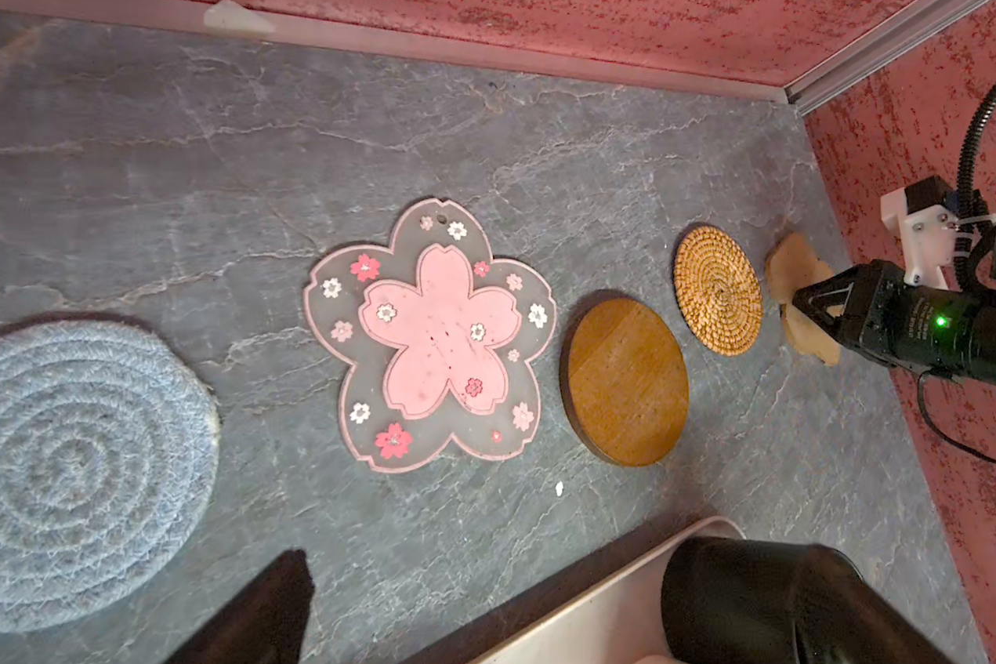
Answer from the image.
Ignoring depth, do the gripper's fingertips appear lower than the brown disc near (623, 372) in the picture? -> yes
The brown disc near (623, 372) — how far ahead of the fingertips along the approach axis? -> 23.8cm
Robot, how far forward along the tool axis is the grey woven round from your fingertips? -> 8.5cm
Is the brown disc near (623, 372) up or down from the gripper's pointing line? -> down
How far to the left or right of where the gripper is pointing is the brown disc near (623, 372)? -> 5.0cm right
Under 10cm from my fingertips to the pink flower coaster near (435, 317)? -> no
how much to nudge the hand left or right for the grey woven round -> 19.9cm left
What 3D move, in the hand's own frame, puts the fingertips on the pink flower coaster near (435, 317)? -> 6.9cm left, 7.5cm down, 20.9cm forward
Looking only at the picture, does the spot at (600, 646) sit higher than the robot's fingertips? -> no
